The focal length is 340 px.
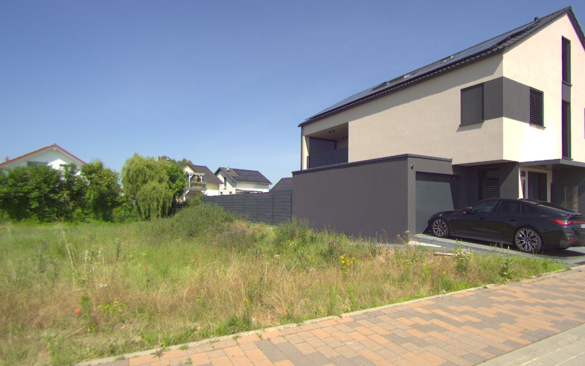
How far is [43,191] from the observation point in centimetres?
3151

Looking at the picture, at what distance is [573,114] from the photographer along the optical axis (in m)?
14.5

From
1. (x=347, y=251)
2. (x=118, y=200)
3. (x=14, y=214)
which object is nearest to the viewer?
(x=347, y=251)

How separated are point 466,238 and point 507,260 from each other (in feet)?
16.9

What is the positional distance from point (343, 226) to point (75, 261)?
11.7 meters

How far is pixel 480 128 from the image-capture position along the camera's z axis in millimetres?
12105

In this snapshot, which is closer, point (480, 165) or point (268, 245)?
point (480, 165)

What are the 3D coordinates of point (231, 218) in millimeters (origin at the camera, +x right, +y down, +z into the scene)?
(-4165, 2375, 23628)

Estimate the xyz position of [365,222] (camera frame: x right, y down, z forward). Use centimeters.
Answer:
(297, 155, 1360)

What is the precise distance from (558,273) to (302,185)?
12666 millimetres

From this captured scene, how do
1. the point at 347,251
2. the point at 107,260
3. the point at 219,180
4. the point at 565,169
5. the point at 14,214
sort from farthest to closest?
the point at 219,180
the point at 14,214
the point at 107,260
the point at 565,169
the point at 347,251

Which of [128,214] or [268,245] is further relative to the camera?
[128,214]

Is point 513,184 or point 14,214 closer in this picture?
point 513,184

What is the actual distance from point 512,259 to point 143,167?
34330 millimetres

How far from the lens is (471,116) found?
12444mm

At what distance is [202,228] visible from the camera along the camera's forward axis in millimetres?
21967

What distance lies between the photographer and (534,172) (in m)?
13.1

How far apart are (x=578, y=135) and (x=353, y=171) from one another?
10.3 m

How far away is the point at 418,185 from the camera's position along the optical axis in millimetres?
12589

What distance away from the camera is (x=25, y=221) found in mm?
31075

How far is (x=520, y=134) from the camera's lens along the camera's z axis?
1219cm

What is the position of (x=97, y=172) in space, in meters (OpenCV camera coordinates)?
(-19.20, -0.98, 34.43)

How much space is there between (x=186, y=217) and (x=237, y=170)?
46.1m
